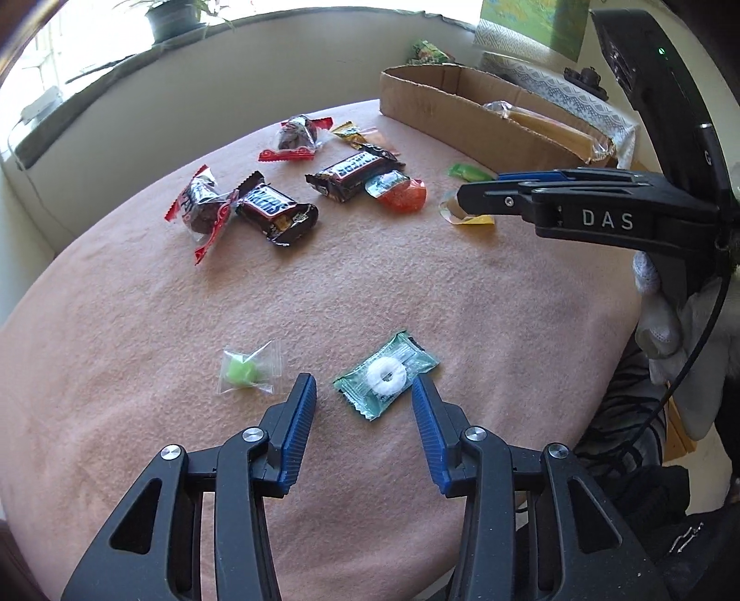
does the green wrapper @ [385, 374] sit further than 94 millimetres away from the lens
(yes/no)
yes
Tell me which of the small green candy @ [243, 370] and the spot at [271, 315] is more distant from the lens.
the spot at [271, 315]
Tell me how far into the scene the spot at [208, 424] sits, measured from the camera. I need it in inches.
approx. 4.6 inches
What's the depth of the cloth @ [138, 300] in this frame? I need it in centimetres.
approx. 15.6 centimetres
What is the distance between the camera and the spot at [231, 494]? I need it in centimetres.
approx. 5.1 centimetres
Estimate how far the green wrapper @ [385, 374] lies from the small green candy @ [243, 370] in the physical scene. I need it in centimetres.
approx. 6.7 centimetres
